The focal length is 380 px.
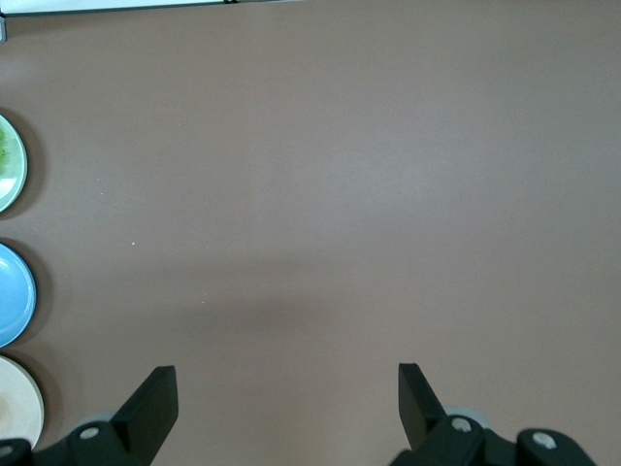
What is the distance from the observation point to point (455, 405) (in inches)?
25.58

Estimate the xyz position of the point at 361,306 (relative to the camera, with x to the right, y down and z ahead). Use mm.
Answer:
(83, 123, 644)

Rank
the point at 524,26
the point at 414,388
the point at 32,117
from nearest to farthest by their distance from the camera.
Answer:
the point at 414,388
the point at 524,26
the point at 32,117

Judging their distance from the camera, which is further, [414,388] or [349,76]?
[349,76]

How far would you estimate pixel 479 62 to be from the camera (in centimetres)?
60.7

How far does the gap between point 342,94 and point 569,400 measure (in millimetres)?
650

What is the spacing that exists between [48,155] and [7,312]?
11.21 inches

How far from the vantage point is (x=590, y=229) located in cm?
61.9

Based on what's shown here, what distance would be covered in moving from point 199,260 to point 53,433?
0.425 m

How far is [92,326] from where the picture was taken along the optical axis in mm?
666

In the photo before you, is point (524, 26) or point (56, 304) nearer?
point (524, 26)

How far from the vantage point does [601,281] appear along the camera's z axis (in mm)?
624

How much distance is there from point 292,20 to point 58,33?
0.398 meters

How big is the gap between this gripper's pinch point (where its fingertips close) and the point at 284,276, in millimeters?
483

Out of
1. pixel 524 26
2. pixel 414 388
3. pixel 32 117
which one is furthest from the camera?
pixel 32 117

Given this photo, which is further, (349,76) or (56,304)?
(56,304)

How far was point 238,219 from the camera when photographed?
642 mm

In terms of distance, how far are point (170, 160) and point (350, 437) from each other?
577mm

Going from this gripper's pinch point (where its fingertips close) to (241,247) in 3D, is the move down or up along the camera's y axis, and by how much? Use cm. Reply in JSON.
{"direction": "up", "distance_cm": 3.8}

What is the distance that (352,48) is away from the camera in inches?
24.14

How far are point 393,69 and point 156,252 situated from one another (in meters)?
0.506

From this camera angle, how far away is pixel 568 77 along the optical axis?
0.602 meters

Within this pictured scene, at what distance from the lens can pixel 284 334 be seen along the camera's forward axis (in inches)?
25.70

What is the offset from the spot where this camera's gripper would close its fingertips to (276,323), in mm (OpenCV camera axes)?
(-53, 95, 488)

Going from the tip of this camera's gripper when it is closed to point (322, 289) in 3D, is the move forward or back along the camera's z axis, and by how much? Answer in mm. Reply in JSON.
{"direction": "forward", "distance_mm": 481}

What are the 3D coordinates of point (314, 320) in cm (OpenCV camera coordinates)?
(0.3, 14.9, 64.9)

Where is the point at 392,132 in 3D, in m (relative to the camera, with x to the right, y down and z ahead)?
(0.132, -0.169, 0.621)
